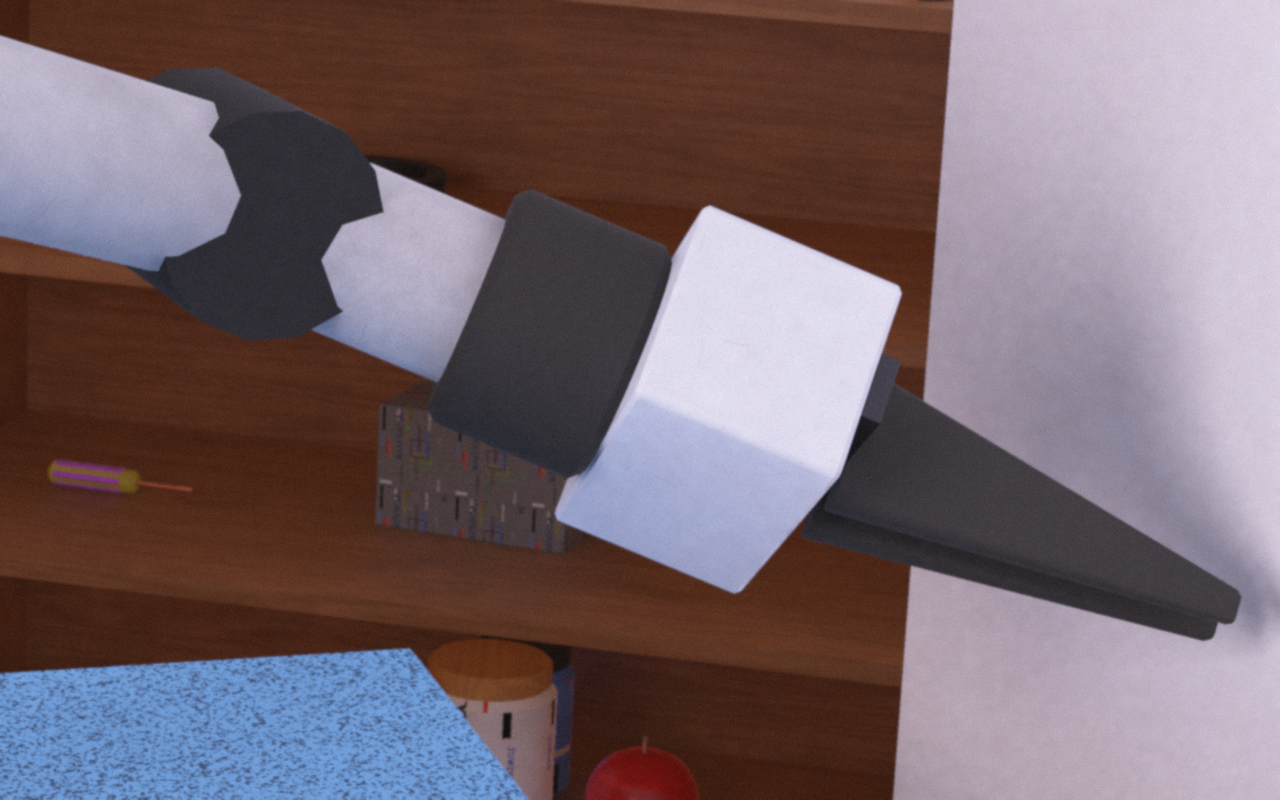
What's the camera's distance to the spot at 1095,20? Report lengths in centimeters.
103.8
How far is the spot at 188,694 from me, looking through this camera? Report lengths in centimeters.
106.9
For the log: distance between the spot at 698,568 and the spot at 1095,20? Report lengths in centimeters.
22.9
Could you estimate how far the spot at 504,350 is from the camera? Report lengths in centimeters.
87.6
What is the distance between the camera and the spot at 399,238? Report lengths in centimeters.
88.4
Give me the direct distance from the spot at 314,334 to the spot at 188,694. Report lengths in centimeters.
119.9
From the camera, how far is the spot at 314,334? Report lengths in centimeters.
225.8
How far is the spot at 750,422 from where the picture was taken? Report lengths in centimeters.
85.9
